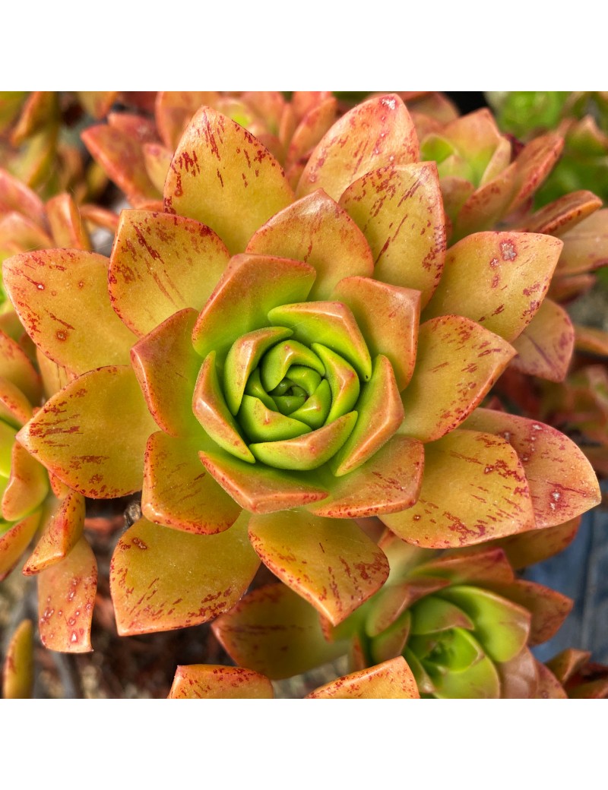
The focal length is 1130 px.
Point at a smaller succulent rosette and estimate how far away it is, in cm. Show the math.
Location: (420, 620)
Endpoints: (221, 643), (569, 608)
Apparent size = √((569 − 221)² + (643 − 608)²) = 350 px
Actual size ≈ 9.8 cm
Distance = focal length × actual size / apparent size = 1130 × 9.8 / 350 = 31.6 cm
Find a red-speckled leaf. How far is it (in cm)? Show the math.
Location: (467, 494)
Endpoints: (397, 534), (518, 462)
Apparent size = √((518 − 397)² + (534 − 462)²) = 141 px
Actual size ≈ 3.4 cm
Distance = focal length × actual size / apparent size = 1130 × 3.4 / 141 = 27.2 cm
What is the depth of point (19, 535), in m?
0.301
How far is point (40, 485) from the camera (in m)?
0.306
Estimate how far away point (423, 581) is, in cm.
31.5
